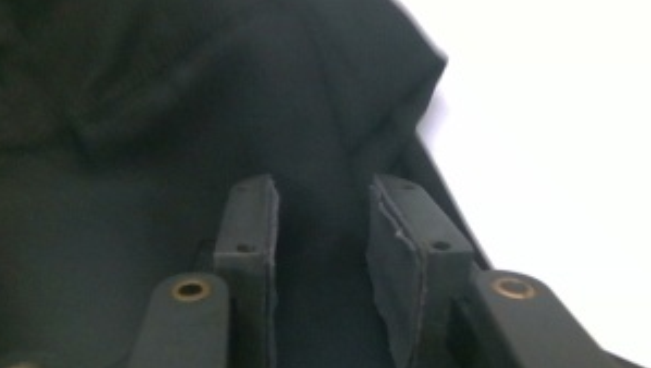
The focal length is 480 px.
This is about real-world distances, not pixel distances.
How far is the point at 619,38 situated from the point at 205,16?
13.1 centimetres

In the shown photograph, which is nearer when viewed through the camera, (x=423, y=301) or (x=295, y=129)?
(x=423, y=301)

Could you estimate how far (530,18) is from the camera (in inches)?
6.05

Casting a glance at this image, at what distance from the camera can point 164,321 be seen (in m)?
0.062

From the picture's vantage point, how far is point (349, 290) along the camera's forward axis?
11.8cm

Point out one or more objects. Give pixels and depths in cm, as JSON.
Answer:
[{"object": "cloth", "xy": [35, 88], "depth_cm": 16.0}]

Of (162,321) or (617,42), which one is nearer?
(162,321)

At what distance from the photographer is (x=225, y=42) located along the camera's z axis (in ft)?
0.524

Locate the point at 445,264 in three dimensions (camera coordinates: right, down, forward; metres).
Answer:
(0.018, 0.012, 0.075)

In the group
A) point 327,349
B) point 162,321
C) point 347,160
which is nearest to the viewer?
point 162,321

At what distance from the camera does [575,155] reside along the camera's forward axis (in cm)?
13.9

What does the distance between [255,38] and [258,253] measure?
0.104 metres

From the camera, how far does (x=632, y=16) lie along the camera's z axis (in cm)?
15.2

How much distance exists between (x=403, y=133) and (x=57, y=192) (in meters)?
0.113

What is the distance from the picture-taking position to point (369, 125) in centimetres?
14.1

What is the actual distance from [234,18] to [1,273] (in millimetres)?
109

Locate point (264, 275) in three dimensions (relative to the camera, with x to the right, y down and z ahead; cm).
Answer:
(-1.0, 1.4, 7.4)

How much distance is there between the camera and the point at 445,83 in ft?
0.470
